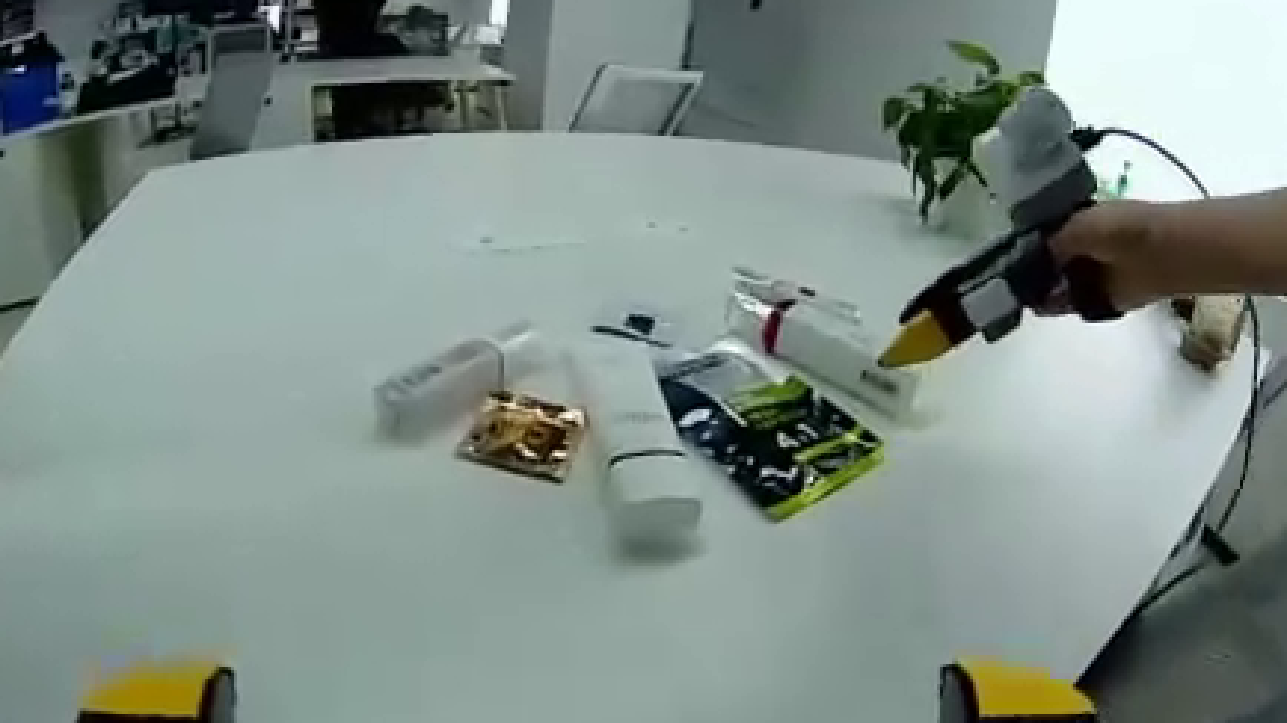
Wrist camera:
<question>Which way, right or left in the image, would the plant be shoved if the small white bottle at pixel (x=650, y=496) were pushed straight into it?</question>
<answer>Right.</answer>
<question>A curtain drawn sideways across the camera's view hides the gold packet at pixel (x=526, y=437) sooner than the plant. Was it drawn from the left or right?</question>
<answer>Left.</answer>
